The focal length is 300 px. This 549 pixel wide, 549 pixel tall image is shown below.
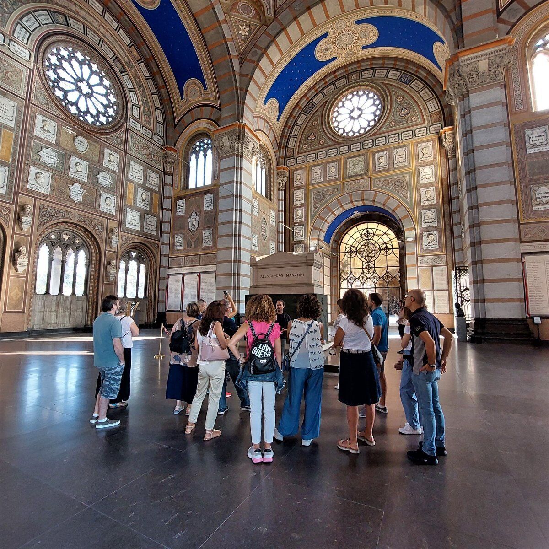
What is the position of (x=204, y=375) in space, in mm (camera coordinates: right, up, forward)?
(-708, -1021, 3031)

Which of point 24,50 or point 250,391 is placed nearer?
point 250,391

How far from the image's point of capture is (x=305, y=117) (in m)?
17.5

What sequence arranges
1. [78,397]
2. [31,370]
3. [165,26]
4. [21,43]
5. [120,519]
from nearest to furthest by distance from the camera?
[120,519] < [78,397] < [31,370] < [21,43] < [165,26]

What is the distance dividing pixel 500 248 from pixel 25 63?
17059 mm

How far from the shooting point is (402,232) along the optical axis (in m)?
18.2

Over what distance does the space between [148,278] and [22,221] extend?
600 centimetres

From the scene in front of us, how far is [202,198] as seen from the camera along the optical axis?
1552cm

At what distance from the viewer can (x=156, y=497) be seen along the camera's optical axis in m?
1.93

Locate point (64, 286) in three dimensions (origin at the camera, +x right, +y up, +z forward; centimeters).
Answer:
(-845, -49, 1209)

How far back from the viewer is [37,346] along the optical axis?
8219 mm

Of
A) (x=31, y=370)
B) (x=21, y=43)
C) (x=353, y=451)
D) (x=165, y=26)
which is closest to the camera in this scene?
(x=353, y=451)

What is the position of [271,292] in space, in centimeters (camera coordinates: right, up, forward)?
(-8, -46, 766)

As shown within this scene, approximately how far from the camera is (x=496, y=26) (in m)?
9.41

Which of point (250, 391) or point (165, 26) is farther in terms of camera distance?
point (165, 26)

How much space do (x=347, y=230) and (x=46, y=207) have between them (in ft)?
52.9

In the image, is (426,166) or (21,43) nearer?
(21,43)

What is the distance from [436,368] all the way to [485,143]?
31.6 feet

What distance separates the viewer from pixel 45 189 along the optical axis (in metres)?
11.1

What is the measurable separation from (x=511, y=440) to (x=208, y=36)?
17.3m

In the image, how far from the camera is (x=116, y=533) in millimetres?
1627

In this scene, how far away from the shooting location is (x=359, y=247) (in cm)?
2023

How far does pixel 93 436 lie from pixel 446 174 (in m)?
16.1
